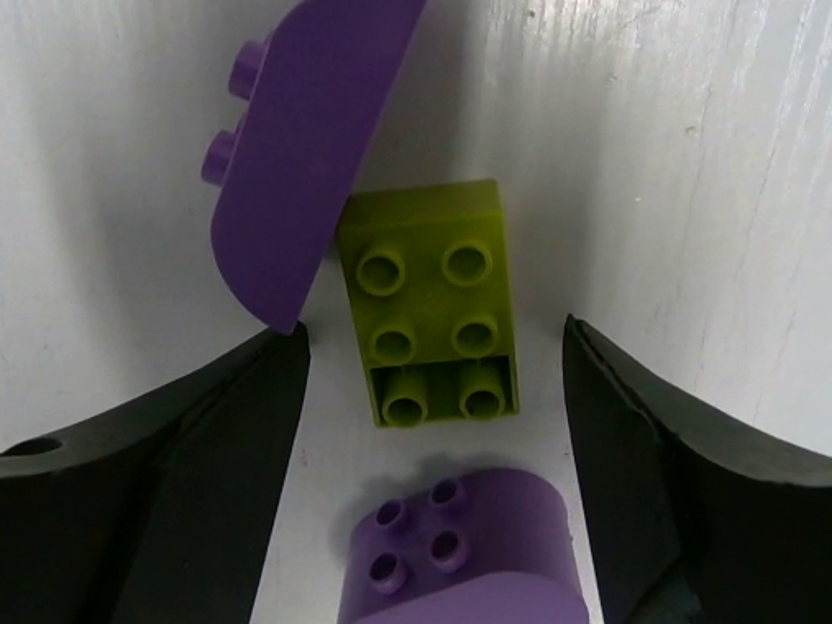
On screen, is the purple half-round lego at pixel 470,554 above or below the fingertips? below
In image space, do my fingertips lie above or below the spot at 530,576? above
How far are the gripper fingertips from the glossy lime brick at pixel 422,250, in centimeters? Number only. 3.3
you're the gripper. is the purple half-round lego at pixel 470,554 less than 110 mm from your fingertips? yes
